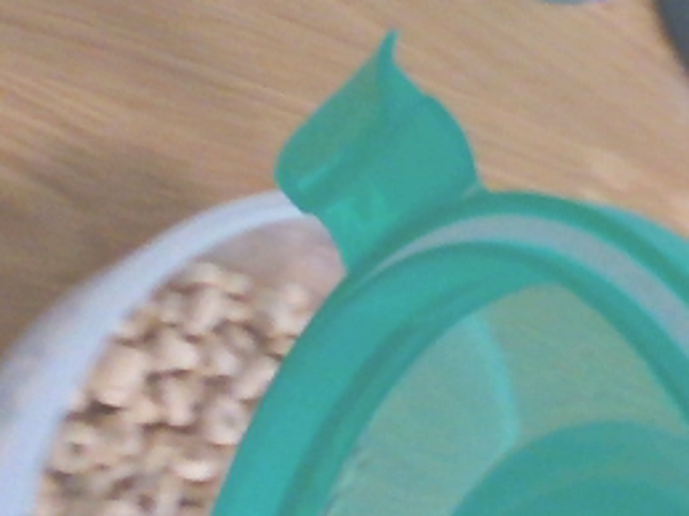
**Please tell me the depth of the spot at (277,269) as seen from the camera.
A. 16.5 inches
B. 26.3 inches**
A.

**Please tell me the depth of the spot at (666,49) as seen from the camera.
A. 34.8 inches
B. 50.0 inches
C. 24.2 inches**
C.

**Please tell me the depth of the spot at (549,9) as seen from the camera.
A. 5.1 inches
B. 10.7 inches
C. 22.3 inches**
C.

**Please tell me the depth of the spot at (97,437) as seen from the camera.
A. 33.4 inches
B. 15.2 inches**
B.

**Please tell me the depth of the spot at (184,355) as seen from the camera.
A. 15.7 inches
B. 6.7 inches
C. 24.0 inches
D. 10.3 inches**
A.

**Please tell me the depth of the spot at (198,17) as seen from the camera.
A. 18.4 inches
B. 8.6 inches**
A.

